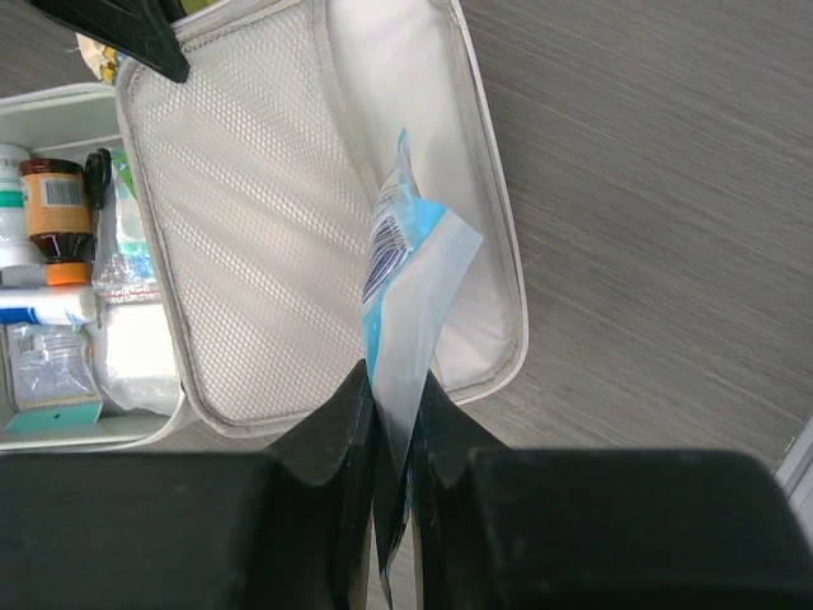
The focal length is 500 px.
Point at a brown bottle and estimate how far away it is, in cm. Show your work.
Position in the image: (57, 210)
Edge pixels: (50, 159), (67, 284)
Size in the image = √((67 − 50)² + (284 − 159)²) = 126 px
Actual size ≈ 10.0 cm
Distance = focal length × actual size / size in the image = 500 × 10.0 / 126 = 39.7 cm
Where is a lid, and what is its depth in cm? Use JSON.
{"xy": [60, 273], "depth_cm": 39.9}
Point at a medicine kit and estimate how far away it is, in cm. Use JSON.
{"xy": [261, 158], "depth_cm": 30.1}
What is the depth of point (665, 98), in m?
0.379
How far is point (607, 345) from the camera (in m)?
0.388
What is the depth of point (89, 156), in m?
0.413
